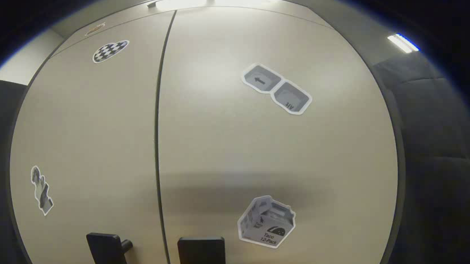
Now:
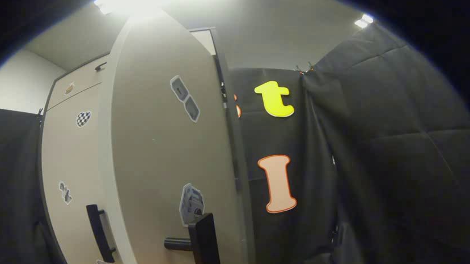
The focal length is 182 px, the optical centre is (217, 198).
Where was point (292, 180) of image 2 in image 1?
hidden
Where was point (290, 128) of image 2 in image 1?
hidden
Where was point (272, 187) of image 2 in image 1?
hidden
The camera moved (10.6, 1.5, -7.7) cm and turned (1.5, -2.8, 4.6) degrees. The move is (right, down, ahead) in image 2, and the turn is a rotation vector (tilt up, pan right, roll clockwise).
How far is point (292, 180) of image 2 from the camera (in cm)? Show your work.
Same point in image 1: hidden, so can't triangulate
Estimated depth ≈ 85.6 cm
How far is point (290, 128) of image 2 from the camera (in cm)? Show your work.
Same point in image 1: hidden, so can't triangulate
Estimated depth ≈ 83.5 cm
